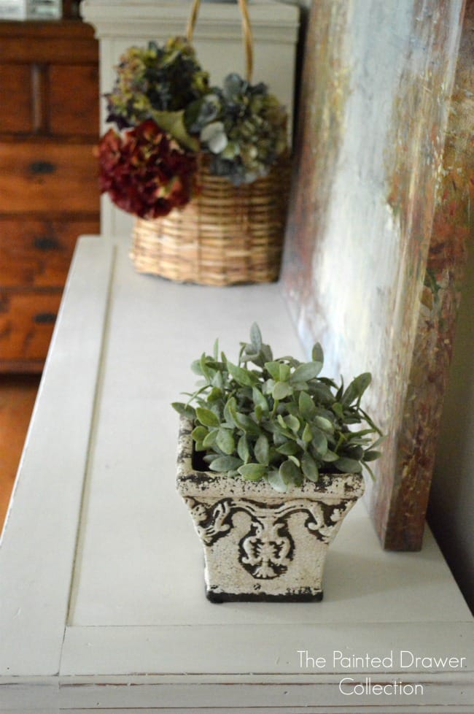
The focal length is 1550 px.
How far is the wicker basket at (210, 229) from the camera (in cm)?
189.1
